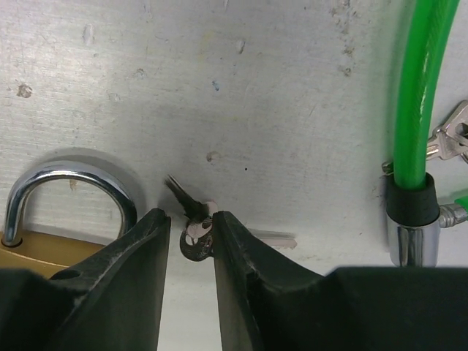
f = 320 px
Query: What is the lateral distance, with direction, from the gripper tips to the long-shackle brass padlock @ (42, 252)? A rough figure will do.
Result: Left: 7cm.
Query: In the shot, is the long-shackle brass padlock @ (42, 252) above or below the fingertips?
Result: Below.
